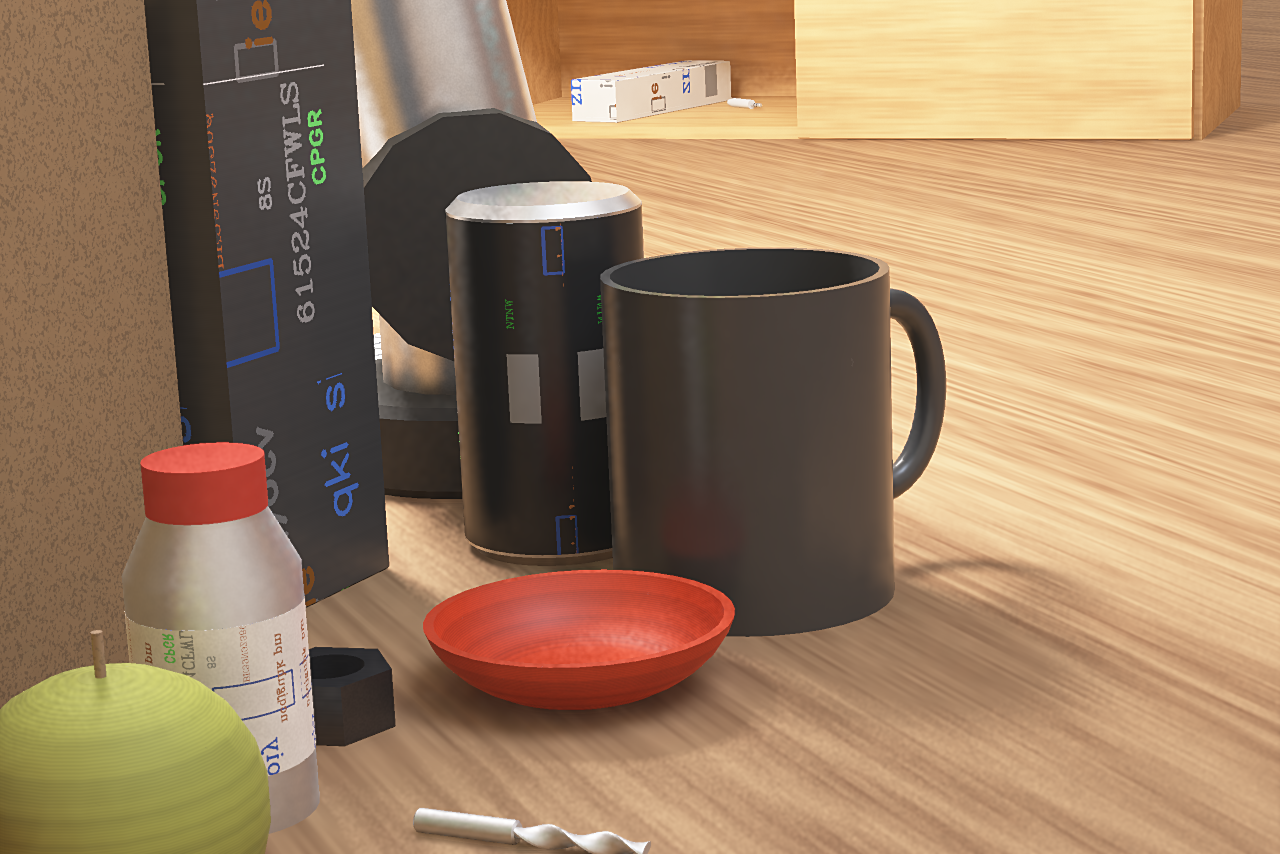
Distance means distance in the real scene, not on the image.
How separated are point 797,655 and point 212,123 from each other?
0.234m

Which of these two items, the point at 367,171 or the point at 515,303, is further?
the point at 367,171

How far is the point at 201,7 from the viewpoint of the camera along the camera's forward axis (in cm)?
69.4

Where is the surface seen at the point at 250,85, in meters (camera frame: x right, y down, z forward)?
(-0.118, -0.103, 0.717)

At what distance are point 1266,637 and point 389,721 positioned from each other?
0.846ft

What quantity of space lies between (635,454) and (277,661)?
175mm

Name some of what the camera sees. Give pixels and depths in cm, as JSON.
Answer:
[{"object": "nut", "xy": [350, 694], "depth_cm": 64.1}, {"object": "bottle", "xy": [227, 605], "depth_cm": 56.9}]

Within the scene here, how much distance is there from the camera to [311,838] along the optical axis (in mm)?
582

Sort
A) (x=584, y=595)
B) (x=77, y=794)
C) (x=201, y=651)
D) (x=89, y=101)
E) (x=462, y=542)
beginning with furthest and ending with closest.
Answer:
(x=462, y=542) → (x=584, y=595) → (x=89, y=101) → (x=201, y=651) → (x=77, y=794)

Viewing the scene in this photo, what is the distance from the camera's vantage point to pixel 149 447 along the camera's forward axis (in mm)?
707

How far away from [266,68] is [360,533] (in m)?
0.159

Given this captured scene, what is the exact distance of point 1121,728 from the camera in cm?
63.2

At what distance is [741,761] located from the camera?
24.40 inches

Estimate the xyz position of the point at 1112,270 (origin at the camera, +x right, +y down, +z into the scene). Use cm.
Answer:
(25.9, -8.6, 130.1)

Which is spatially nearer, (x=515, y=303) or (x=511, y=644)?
(x=511, y=644)

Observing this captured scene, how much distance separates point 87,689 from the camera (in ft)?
1.665

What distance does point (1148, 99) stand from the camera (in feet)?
6.004

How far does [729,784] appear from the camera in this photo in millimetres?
605
